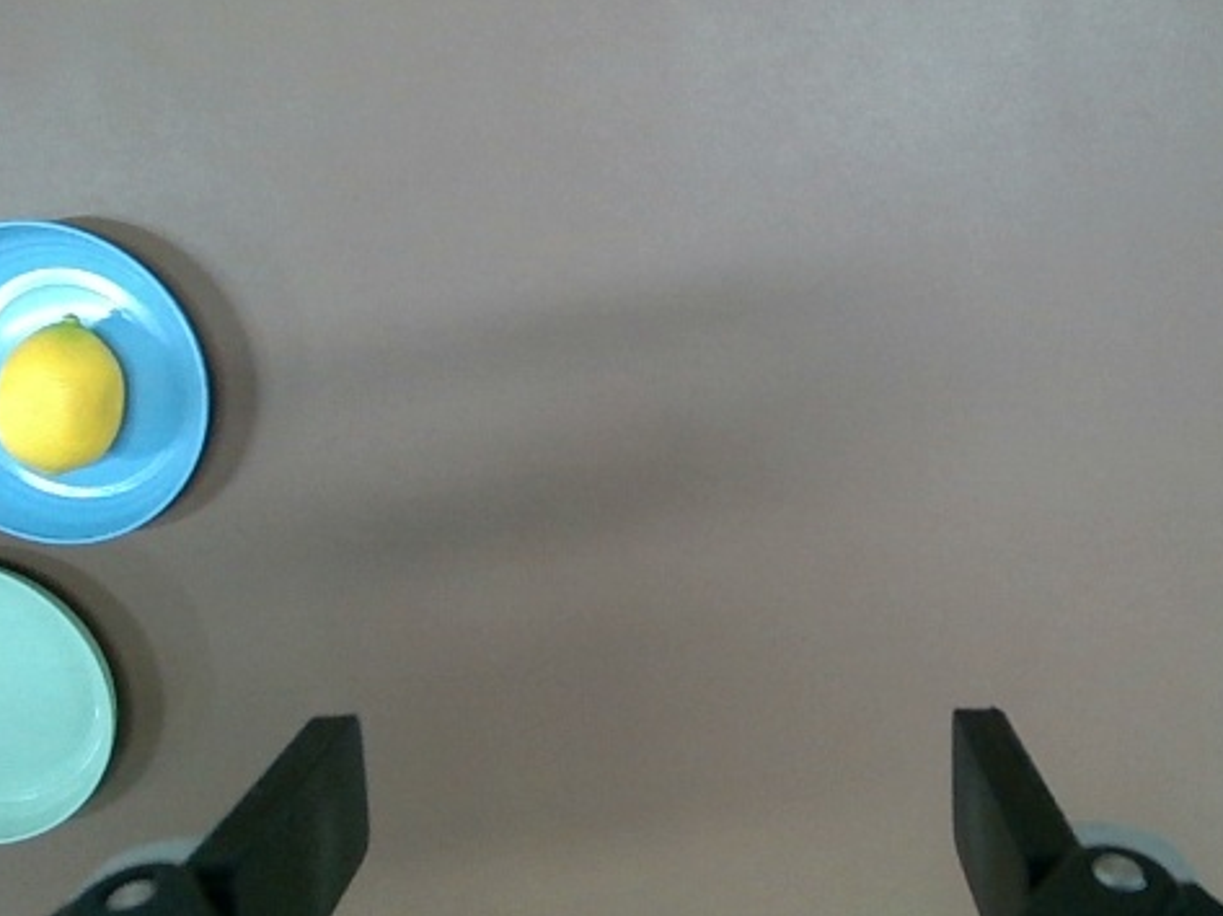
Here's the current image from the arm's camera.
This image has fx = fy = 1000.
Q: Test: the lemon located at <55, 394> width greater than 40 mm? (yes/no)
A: yes
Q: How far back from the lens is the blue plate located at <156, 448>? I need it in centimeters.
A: 61.4 cm
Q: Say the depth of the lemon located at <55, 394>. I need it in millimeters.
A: 558 mm
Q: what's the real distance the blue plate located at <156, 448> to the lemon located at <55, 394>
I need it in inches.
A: 2.8 in
